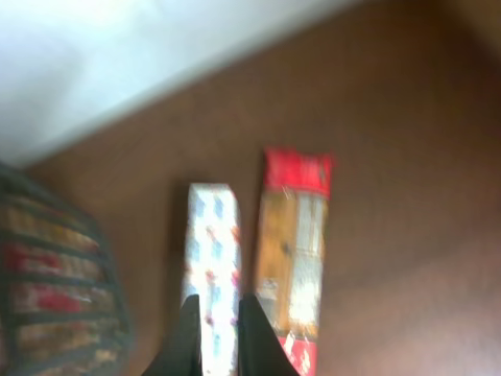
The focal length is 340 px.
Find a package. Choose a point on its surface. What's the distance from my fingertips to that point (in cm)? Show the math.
Where the fingertips would meet: pixel (225, 311), depth ≈ 9.5 cm
Package: pixel (295, 194), depth ≈ 45.6 cm
Forward = object depth - fingertip depth = 45.6 - 9.5 = 36.1 cm
Right of the fingertips ≈ 9.3 cm
Down from the fingertips ≈ -2.4 cm
Total distance = sqrt(forward^2 + right^2 + down^2) = sqrt(36.1^2 + 9.3^2 + (-2.4)^2) = 37.4 cm
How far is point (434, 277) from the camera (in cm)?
42.3
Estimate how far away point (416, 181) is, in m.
0.461
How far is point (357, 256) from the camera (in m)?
0.447
